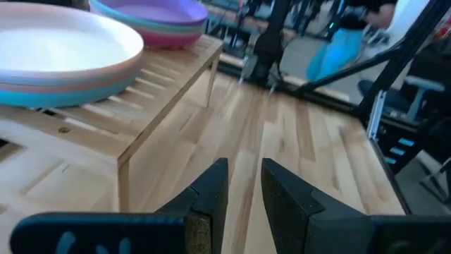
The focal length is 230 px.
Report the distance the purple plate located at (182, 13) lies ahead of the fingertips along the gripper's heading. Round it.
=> 42 centimetres
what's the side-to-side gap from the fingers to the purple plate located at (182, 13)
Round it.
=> Left by 10 centimetres
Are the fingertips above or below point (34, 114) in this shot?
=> Below
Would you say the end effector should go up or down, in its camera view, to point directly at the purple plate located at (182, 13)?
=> Up
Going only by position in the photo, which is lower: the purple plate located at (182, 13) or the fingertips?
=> The fingertips
